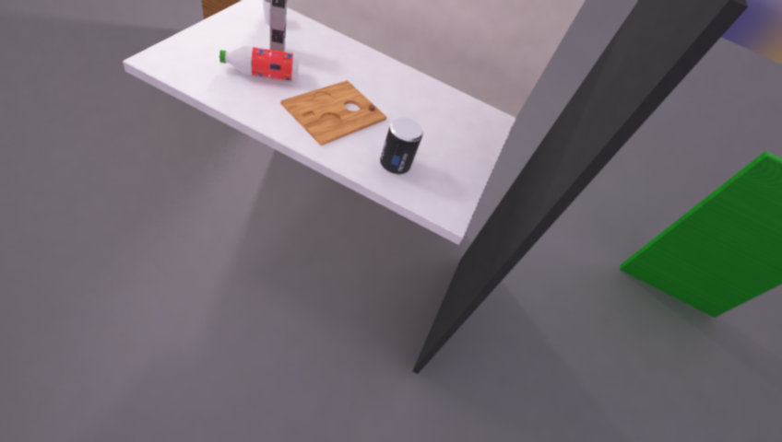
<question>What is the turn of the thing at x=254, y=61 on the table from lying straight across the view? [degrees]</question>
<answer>5°.</answer>
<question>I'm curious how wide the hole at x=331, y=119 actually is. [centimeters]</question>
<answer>5.1 centimeters.</answer>
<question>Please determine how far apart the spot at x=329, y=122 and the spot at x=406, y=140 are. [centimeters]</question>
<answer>23.2 centimeters.</answer>
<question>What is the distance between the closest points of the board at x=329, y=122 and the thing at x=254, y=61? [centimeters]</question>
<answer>4.2 centimeters.</answer>
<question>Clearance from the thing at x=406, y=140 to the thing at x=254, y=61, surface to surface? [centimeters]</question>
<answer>29.5 centimeters.</answer>
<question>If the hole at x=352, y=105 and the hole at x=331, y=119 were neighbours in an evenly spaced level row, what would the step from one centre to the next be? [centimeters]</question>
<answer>8.2 centimeters.</answer>
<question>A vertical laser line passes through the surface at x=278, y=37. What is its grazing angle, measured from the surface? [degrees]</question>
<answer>0°.</answer>
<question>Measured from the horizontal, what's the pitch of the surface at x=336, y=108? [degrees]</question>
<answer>1°.</answer>
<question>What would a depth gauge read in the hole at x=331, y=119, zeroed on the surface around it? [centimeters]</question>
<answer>0.8 centimeters.</answer>
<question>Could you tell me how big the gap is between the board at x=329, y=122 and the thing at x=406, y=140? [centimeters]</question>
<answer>9.1 centimeters.</answer>
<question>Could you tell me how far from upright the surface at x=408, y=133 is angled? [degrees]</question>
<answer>88°.</answer>
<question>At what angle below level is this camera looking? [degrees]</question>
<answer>50°.</answer>
